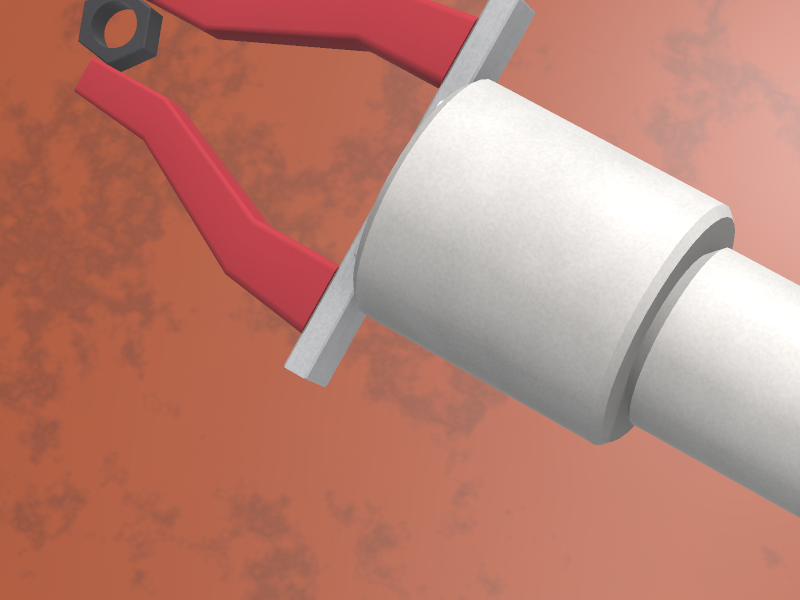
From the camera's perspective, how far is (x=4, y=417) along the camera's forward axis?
198.9 centimetres

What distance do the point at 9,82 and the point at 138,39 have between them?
1.353 m

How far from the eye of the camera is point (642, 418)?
661mm

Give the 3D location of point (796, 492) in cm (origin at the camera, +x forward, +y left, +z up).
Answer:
(64.7, -8.1, -3.9)

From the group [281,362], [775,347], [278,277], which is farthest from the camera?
[281,362]

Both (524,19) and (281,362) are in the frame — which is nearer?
(524,19)

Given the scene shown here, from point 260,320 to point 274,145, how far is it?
116 mm

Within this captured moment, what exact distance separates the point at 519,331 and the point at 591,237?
0.081ft

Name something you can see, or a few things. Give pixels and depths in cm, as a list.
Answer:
- nut (133,49): 70.7 cm

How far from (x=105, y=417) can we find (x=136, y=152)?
17.5 centimetres

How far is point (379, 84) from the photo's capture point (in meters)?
2.041

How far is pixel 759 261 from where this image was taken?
201.1cm

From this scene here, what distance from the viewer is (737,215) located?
6.622 ft

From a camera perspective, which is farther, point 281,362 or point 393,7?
point 281,362

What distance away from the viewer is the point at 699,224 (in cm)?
65.4

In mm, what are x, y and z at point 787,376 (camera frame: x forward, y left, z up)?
(642, -79, -16)

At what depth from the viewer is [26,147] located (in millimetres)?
2032

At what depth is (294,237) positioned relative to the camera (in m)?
2.017
